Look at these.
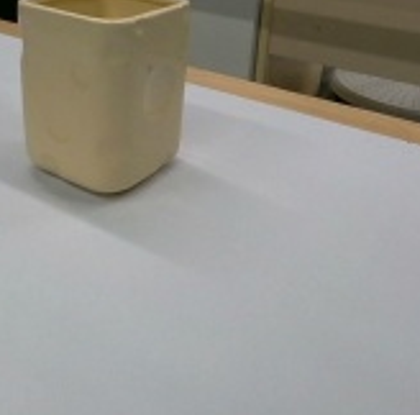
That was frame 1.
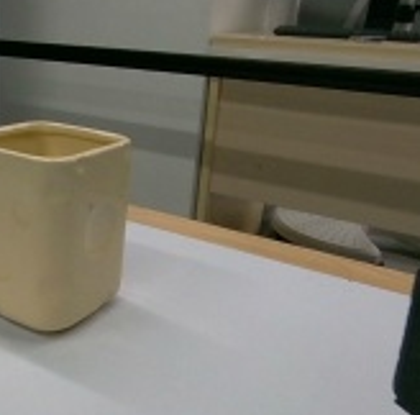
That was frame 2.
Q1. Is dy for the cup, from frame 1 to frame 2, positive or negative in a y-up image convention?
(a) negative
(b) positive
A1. a

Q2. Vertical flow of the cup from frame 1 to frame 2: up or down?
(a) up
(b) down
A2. b

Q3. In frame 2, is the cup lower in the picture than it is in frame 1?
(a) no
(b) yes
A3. b

